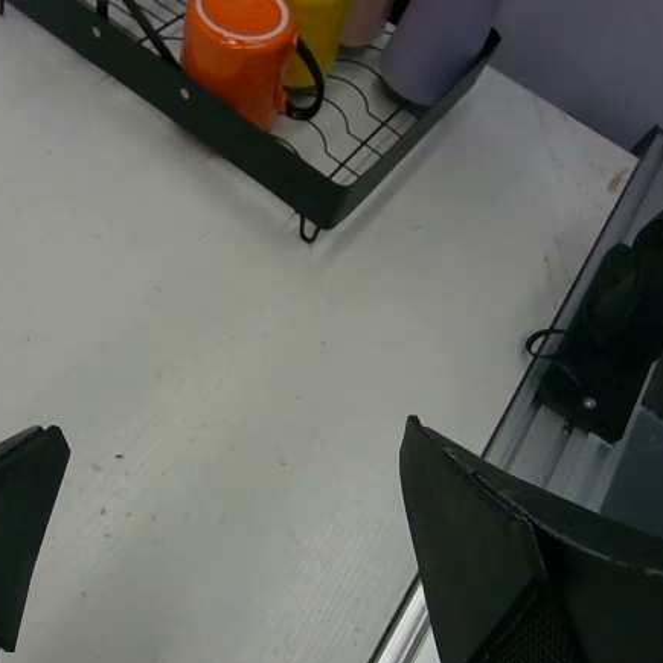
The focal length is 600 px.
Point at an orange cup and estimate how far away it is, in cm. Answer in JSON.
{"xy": [238, 41], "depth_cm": 42.1}
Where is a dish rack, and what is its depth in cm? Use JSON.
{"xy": [323, 183], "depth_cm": 43.4}
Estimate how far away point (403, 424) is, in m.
0.44
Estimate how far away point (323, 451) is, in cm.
41.9
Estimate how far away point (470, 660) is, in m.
0.10
